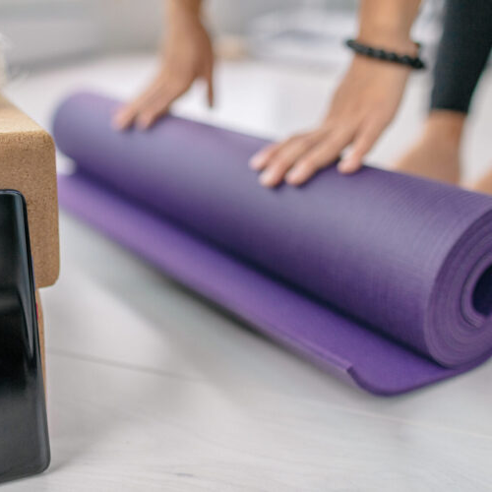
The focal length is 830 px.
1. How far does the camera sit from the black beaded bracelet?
70.6 centimetres
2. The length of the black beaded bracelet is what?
7.1 centimetres
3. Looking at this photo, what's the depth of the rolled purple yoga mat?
65.8 centimetres
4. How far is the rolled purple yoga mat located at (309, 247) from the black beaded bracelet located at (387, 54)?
18.6 centimetres
